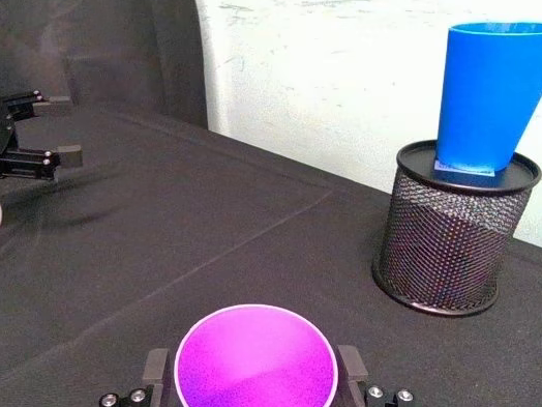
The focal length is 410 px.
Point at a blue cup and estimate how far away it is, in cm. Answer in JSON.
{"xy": [500, 63], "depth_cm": 22.1}
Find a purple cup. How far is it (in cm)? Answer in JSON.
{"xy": [257, 369], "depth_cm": 17.2}
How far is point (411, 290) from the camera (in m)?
0.289
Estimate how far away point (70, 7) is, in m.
0.742
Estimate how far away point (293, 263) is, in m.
0.344
